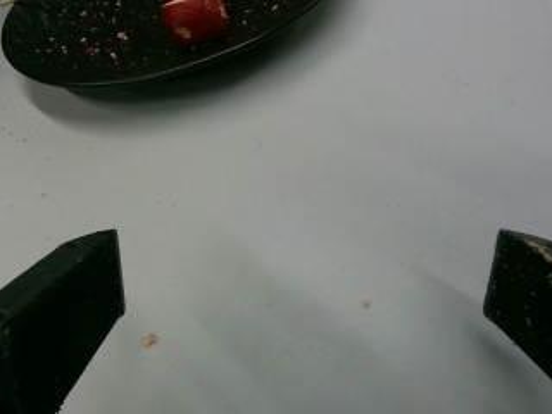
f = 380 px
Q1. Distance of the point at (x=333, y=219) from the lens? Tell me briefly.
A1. The point at (x=333, y=219) lies at roughly 5.2 in from the camera.

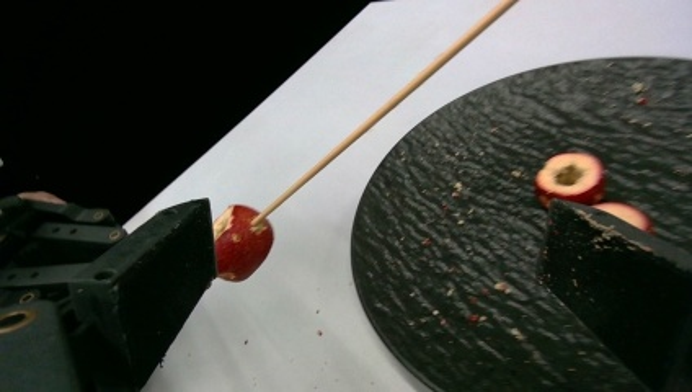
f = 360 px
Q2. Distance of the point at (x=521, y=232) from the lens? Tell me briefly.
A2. The point at (x=521, y=232) lies at roughly 7.0 in from the camera.

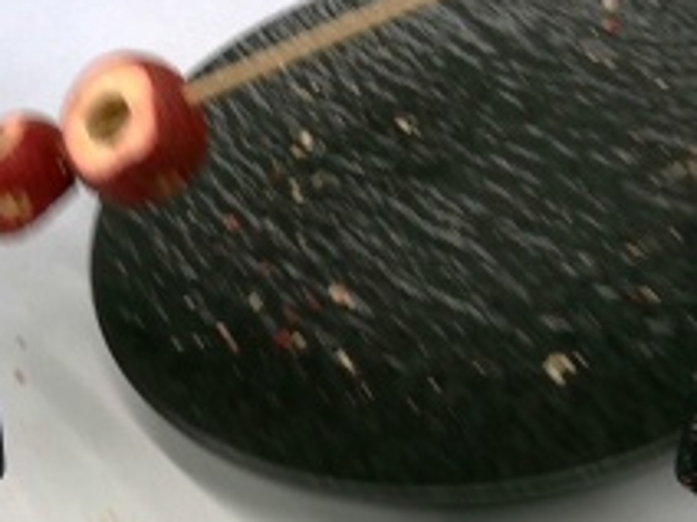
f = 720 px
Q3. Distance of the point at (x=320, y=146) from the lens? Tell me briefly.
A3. The point at (x=320, y=146) lies at roughly 9.4 in from the camera.

